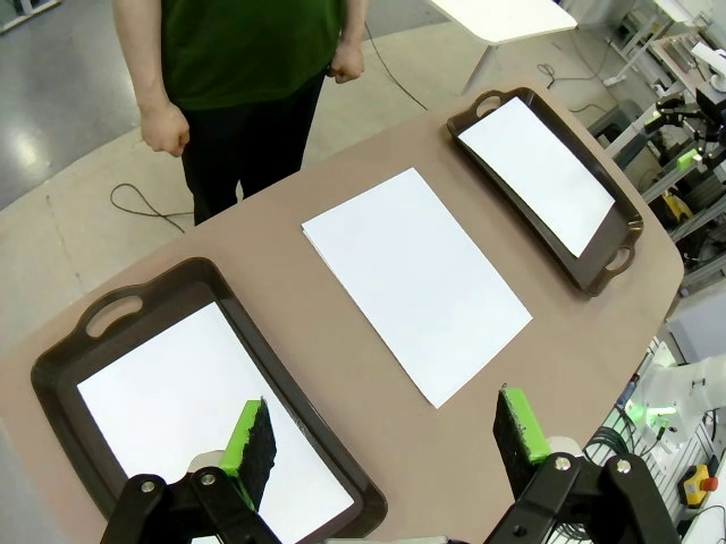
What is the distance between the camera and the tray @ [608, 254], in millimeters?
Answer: 665mm.
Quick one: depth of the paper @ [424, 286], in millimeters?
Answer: 563mm.
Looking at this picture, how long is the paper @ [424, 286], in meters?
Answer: 0.302m.
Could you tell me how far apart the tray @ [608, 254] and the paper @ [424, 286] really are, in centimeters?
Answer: 38.8cm.
